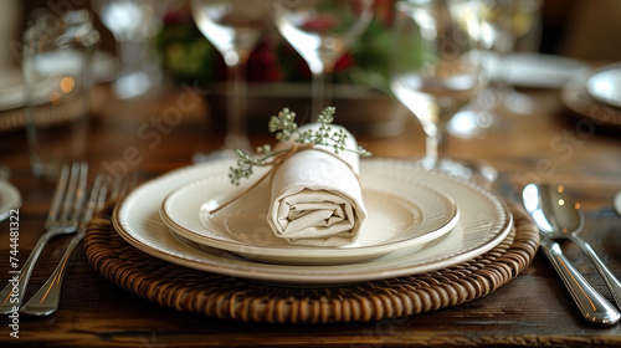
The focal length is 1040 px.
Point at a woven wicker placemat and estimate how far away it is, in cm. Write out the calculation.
Position in the image: (297, 298)
Edges: (92, 265), (509, 280)
Apparent size = √((509 - 92)² + (280 - 265)²) = 417 px
Actual size ≈ 27.2 cm
Depth = focal length × actual size / apparent size = 1040 × 27.2 / 417 = 67.8 cm
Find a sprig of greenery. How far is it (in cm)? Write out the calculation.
Position in the image: (296, 136)
Edges: (230, 168), (342, 129)
Apparent size = √((342 - 230)² + (168 - 129)²) = 119 px
Actual size ≈ 9.0 cm
Depth = focal length × actual size / apparent size = 1040 × 9.0 / 119 = 78.7 cm
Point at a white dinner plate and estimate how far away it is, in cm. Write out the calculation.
Position in the image: (396, 264)
Edges: (117, 230), (508, 230)
Apparent size = 508 - 117 = 391 px
Actual size ≈ 27.1 cm
Depth = focal length × actual size / apparent size = 1040 × 27.1 / 391 = 72.1 cm
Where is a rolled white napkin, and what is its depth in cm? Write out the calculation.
Position in the image: (318, 196)
Edges: (304, 245), (339, 127)
Apparent size = √((339 - 304)² + (245 - 127)²) = 123 px
Actual size ≈ 8.4 cm
Depth = focal length × actual size / apparent size = 1040 × 8.4 / 123 = 71.0 cm
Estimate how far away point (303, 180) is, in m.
0.712
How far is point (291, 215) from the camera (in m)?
0.711
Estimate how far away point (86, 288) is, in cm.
71.2
